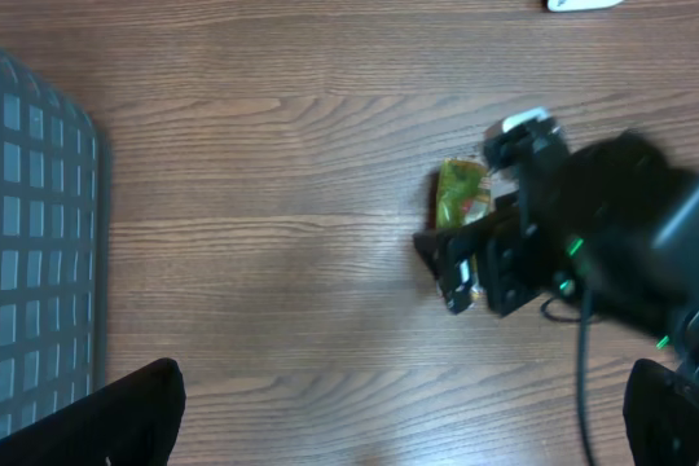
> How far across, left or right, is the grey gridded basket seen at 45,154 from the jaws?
left 10.9 inches
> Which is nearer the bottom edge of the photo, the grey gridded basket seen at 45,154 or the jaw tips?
the jaw tips
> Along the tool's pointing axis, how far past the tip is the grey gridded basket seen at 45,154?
about 9.9 inches
